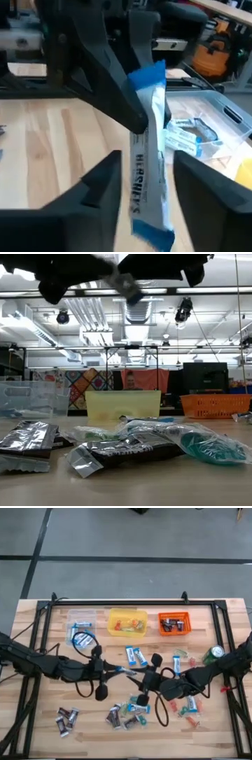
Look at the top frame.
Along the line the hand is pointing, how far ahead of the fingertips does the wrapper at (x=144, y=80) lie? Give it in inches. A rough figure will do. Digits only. 1
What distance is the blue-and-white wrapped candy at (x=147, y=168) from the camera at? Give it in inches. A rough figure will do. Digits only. 4
